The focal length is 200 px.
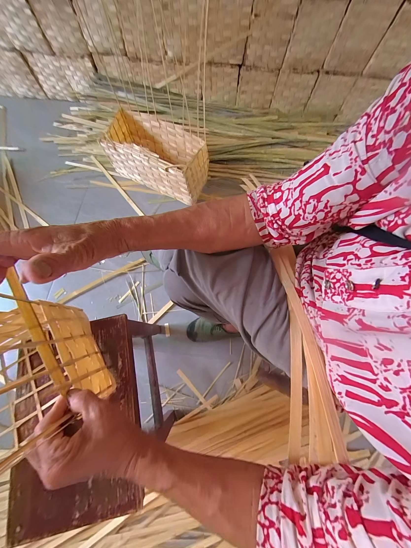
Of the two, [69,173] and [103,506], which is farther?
[69,173]

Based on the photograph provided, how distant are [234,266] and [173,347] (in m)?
0.56

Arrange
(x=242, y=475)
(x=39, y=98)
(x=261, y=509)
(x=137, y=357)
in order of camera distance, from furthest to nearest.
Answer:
(x=39, y=98) → (x=137, y=357) → (x=242, y=475) → (x=261, y=509)

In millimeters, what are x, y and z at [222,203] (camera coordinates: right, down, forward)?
(24, -99, 277)

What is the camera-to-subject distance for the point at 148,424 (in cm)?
67.6

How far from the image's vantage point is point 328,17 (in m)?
0.80

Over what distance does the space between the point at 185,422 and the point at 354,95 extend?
1673mm

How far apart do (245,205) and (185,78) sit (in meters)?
1.14

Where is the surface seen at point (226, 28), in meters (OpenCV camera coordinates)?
(0.094, -1.085, 0.874)

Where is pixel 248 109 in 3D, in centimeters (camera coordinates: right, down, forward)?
(23.0, -87.4, 105.1)

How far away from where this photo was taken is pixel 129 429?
0.24 meters

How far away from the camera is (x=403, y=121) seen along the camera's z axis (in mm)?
152

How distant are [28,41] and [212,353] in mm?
1748

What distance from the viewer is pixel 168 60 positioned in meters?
0.98

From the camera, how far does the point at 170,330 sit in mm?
767

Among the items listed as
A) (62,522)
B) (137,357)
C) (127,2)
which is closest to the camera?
(62,522)

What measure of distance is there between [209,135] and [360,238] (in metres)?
1.06

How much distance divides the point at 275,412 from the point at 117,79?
1.71 metres

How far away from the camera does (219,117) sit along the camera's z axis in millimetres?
1031

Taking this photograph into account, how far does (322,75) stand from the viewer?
908mm

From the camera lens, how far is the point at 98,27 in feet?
2.96

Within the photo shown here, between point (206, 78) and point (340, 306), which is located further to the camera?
point (206, 78)

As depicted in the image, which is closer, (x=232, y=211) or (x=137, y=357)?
(x=232, y=211)
